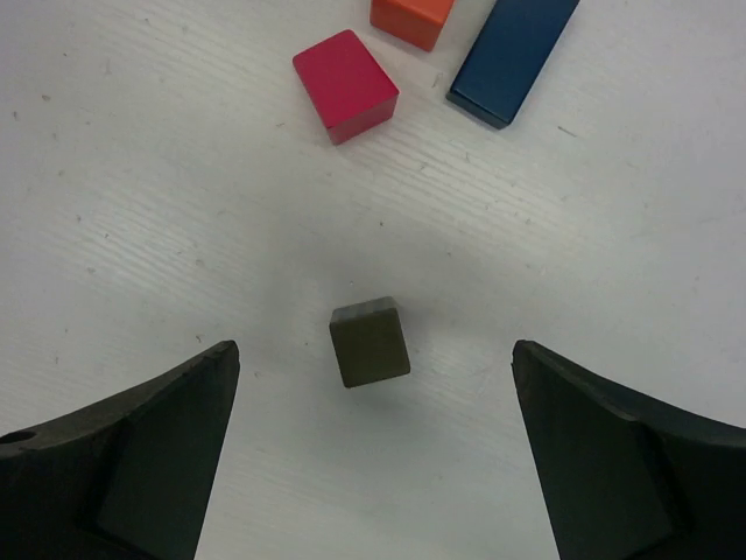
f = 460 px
Centering the tool tip on the small block located at 353,96 calls for a sideways translation of 0.9cm left.
The distance from the camera to the small block located at 353,96 is 16.6cm.
